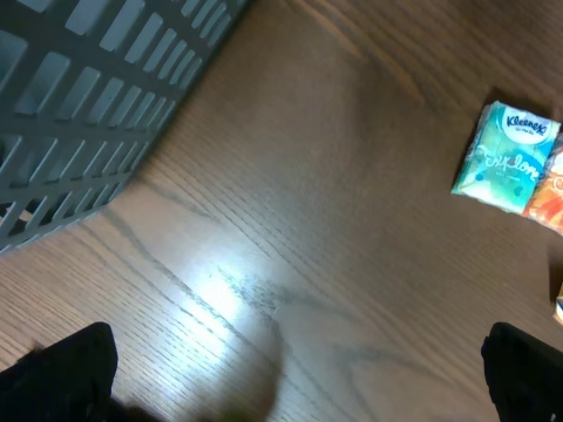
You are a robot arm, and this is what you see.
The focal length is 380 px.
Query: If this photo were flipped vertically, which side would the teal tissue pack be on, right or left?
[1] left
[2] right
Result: 2
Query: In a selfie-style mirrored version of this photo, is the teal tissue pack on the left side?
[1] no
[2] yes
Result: 2
